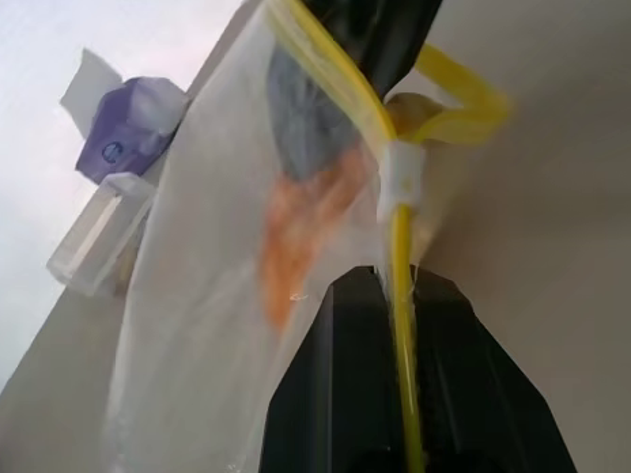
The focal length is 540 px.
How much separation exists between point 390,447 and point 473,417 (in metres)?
0.011

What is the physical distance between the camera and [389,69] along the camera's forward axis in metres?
0.124

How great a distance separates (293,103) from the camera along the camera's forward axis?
14.5cm

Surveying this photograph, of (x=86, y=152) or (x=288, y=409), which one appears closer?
(x=288, y=409)

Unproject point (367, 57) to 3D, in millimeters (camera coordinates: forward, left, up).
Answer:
(123, -12, 41)

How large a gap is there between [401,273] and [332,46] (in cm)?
6.1

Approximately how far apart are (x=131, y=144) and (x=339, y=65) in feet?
1.896

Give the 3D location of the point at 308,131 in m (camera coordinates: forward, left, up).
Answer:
(0.144, 0.002, 0.028)

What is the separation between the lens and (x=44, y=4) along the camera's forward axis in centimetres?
79.4

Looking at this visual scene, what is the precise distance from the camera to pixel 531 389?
64 millimetres

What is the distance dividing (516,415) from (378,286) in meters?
0.026

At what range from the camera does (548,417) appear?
2.42 inches

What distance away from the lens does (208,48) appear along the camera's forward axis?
932mm

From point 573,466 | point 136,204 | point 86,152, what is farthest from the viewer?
point 86,152

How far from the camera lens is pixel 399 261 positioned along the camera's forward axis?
7.8 centimetres

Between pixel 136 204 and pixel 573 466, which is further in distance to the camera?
pixel 136 204

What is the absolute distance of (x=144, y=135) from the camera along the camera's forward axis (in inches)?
25.04

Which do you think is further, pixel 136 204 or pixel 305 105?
pixel 136 204

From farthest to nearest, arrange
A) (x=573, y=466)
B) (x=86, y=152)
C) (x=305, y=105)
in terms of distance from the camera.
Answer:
(x=86, y=152) → (x=305, y=105) → (x=573, y=466)

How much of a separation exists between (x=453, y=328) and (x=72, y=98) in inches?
27.89

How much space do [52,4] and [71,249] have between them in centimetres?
47.4

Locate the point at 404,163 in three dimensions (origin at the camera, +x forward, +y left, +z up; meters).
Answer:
(0.085, -0.014, 0.011)

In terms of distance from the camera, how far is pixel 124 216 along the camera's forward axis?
20.51 inches
